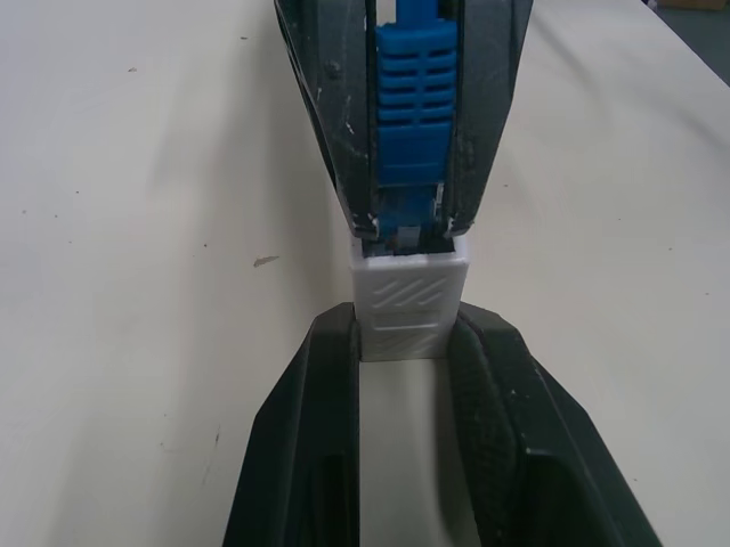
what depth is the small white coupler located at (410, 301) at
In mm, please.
80 millimetres.
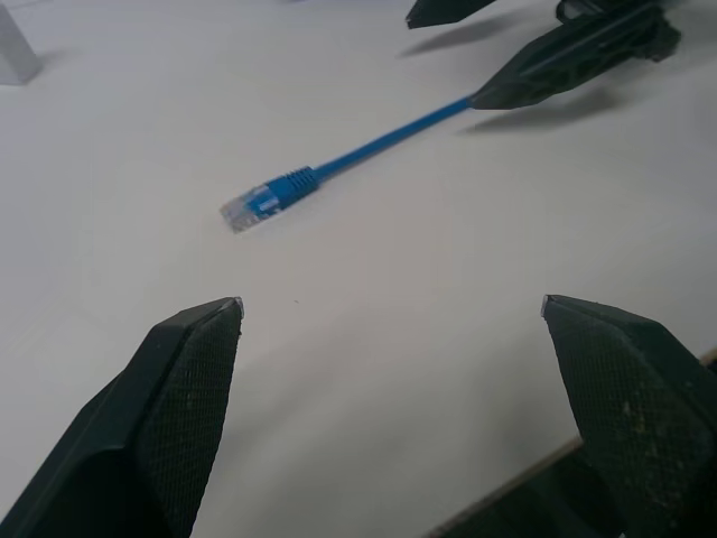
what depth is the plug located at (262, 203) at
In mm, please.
179 millimetres.
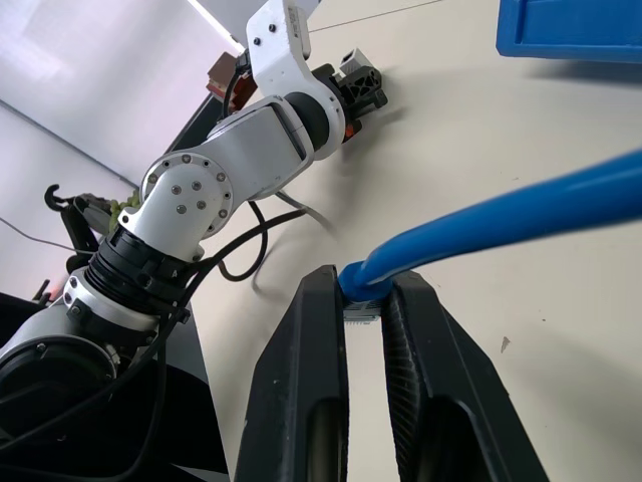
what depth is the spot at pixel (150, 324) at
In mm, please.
257 millimetres.
